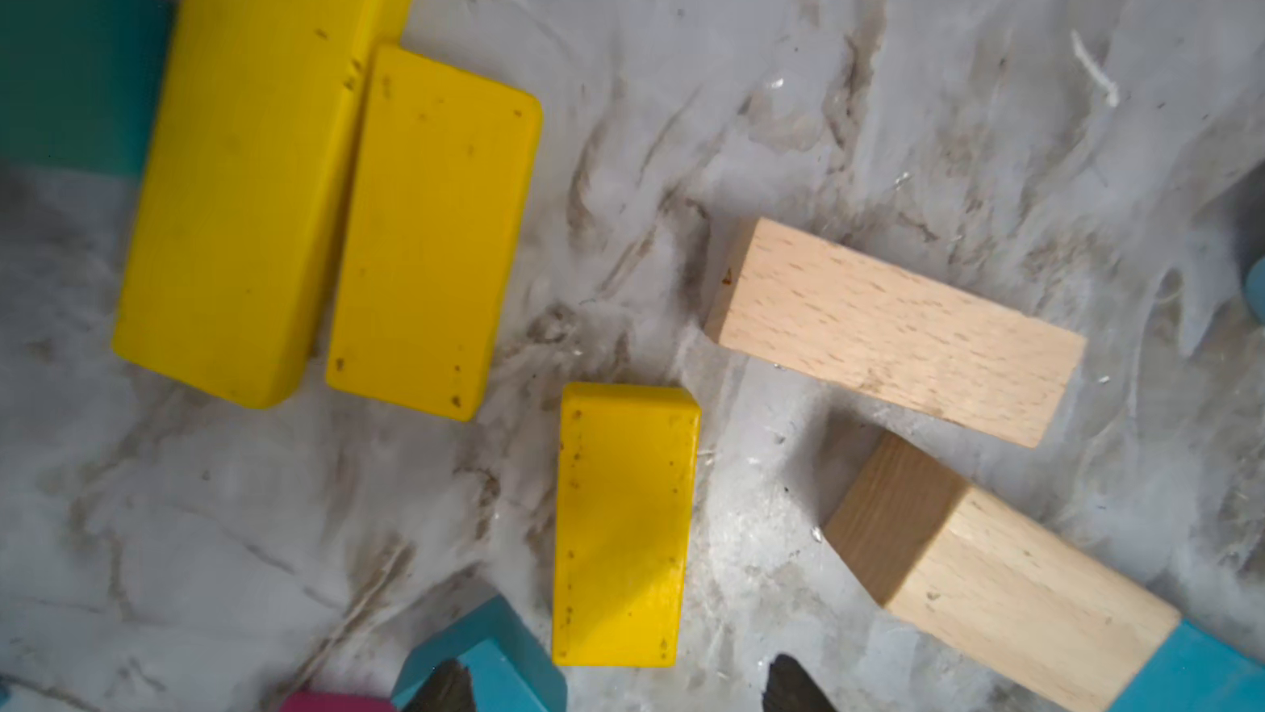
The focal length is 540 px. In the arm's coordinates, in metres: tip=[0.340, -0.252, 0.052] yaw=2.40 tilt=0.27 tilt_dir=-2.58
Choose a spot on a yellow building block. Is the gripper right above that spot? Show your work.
Yellow building block: at (626, 426)
Where the gripper would land: (612, 598)
Error right in the image ≈ 0.003 m
Error up in the image ≈ 0.037 m
Image right, in the arm's axes = (cos(yaw), sin(yaw)) = (cos(2.40), sin(2.40)) = (-0.737, 0.675)
Image up, in the arm's axes = (-sin(yaw), cos(yaw)) = (-0.675, -0.737)
Move = error right · image right + error up · image up = 0.003 · (-0.737, 0.675) + 0.037 · (-0.675, -0.737) = (-0.027, -0.025) m
Goal = tip + move = (0.340, -0.252) + (-0.027, -0.025) = (0.313, -0.277) m
Distance to move = √((-0.027)² + (-0.025)²) = 0.037 m
Lined up (within 0.02 m)? 0.037 ≥ 0.02, so no
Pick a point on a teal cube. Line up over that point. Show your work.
Teal cube: at (519, 682)
Where the gripper would land: (612, 598)
Error right in the image ≈ -0.021 m
Error up in the image ≈ -0.018 m
Image right, in the arm's axes = (cos(yaw), sin(yaw)) = (cos(2.40), sin(2.40)) = (-0.737, 0.675)
Image up, in the arm's axes = (-sin(yaw), cos(yaw)) = (-0.675, -0.737)
Move = error right · image right + error up · image up = -0.021 · (-0.737, 0.675) + (-0.018) · (-0.675, -0.737) = (0.028, -0.001) m
Goal = tip + move = (0.340, -0.252) + (0.028, -0.001) = (0.368, -0.253) m
Distance to move = √(0.028² + (-0.001)²) = 0.028 m
Lined up already (within 0.02 m)? 0.028 ≥ 0.02, so no
